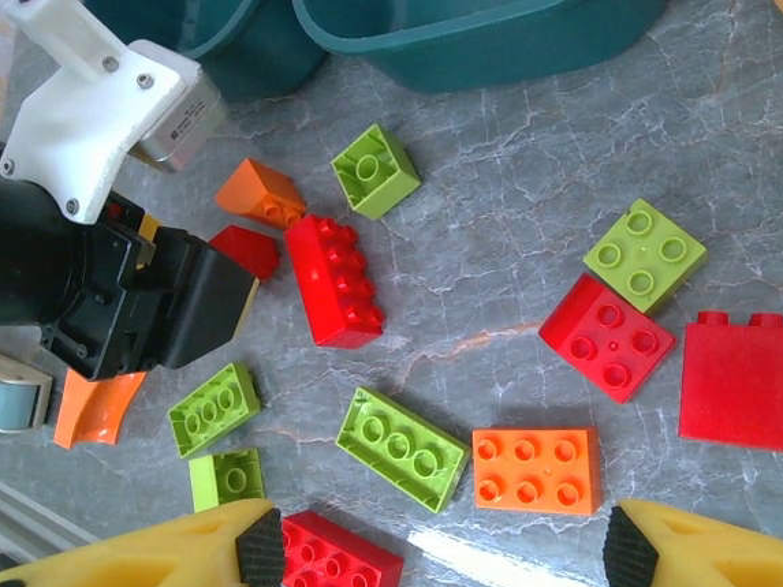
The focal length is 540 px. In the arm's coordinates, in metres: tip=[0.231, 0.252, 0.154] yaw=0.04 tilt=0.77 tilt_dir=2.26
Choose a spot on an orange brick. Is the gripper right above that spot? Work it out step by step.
Orange brick: at (528, 470)
Spot straight below the gripper: (617, 450)
Error right in the picture ≈ -0.031 m
Error up in the picture ≈ -0.007 m
Picture right, in the arm's axes = (cos(yaw), sin(yaw)) = (cos(0.04), sin(0.04)) = (0.999, 0.040)
Picture up, in the arm's axes = (-sin(yaw), cos(yaw)) = (-0.040, 0.999)
Move = error right × picture right + error up × picture up = -0.031 × (0.999, 0.040) + (-0.007) × (-0.040, 0.999) = (-0.031, -0.008) m
New position = tip + move = (0.231, 0.252) + (-0.031, -0.008) = (0.200, 0.244) m
Distance to move = √((-0.031)² + (-0.008)²) = 0.032 m
Lined up (within 0.02 m)? 0.032 ≥ 0.02, so no
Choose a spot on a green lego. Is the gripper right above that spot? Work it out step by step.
Green lego: at (376, 174)
Spot straight below the gripper: (617, 450)
Error right in the picture ≈ -0.102 m
Error up in the picture ≈ 0.128 m
Picture right, in the arm's axes = (cos(yaw), sin(yaw)) = (cos(0.04), sin(0.04)) = (0.999, 0.040)
Picture up, in the arm's axes = (-sin(yaw), cos(yaw)) = (-0.040, 0.999)
Move = error right × picture right + error up × picture up = -0.102 × (0.999, 0.040) + 0.128 × (-0.040, 0.999) = (-0.107, 0.124) m
New position = tip + move = (0.231, 0.252) + (-0.107, 0.124) = (0.124, 0.376) m
Distance to move = √((-0.107)² + 0.124²) = 0.164 m
Lined up (within 0.02 m)? 0.164 ≥ 0.02, so no
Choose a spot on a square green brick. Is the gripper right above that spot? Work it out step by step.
Square green brick: at (227, 477)
Spot straight below the gripper: (617, 450)
Error right in the picture ≈ -0.200 m
Error up in the picture ≈ -0.022 m
Picture right, in the arm's axes = (cos(yaw), sin(yaw)) = (cos(0.04), sin(0.04)) = (0.999, 0.040)
Picture up, in the arm's axes = (-sin(yaw), cos(yaw)) = (-0.040, 0.999)
Move = error right × picture right + error up × picture up = -0.200 × (0.999, 0.040) + (-0.022) × (-0.040, 0.999) = (-0.199, -0.030) m
New position = tip + move = (0.231, 0.252) + (-0.199, -0.030) = (0.032, 0.222) m
Distance to move = √((-0.199)² + (-0.030)²) = 0.201 m
Lined up (within 0.02 m)? 0.201 ≥ 0.02, so no
